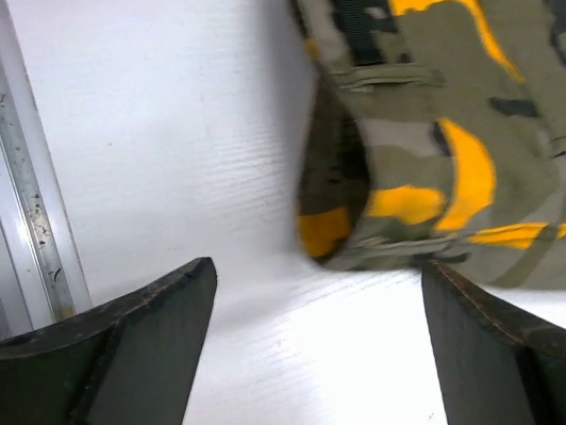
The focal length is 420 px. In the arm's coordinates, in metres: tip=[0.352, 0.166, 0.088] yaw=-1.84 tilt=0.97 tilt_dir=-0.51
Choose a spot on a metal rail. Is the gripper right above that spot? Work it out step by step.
Metal rail: pixel (27, 199)
Going straight down, the gripper lands at: (276, 260)
Offset right in the picture ≈ -0.113 m
Offset up in the picture ≈ 0.028 m
Picture right, in the arm's axes = (cos(yaw), sin(yaw)) = (cos(-1.84), sin(-1.84)) = (-0.266, -0.964)
Picture up, in the arm's axes = (-sin(yaw), cos(yaw)) = (0.964, -0.266)
Move = offset right * picture right + offset up * picture up = -0.113 * (-0.266, -0.964) + 0.028 * (0.964, -0.266) = (0.057, 0.101) m
New position = tip + move = (0.352, 0.166) + (0.057, 0.101) = (0.409, 0.267) m
Distance to move = sqrt(0.057^2 + 0.101^2) = 0.116 m
Lined up (within 0.02 m)? 0.116 >= 0.02, so no
